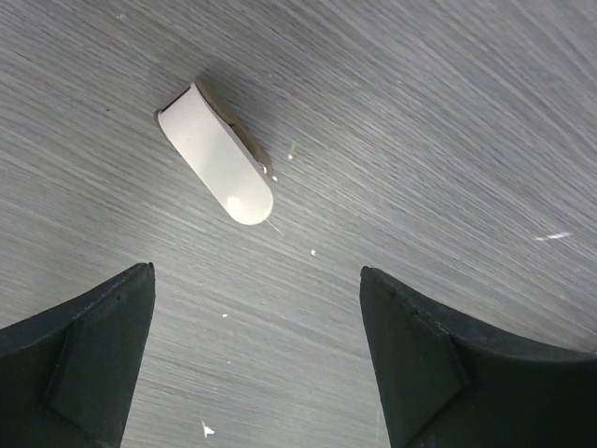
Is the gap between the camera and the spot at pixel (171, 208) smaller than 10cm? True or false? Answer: False
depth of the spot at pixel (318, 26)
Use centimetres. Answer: 18.6cm or so.
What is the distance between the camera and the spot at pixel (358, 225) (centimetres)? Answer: 24.6cm or so.
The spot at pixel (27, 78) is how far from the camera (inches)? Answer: About 6.8in from the camera.
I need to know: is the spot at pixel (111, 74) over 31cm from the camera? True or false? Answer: False
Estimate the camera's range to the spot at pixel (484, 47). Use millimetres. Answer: About 206mm from the camera.
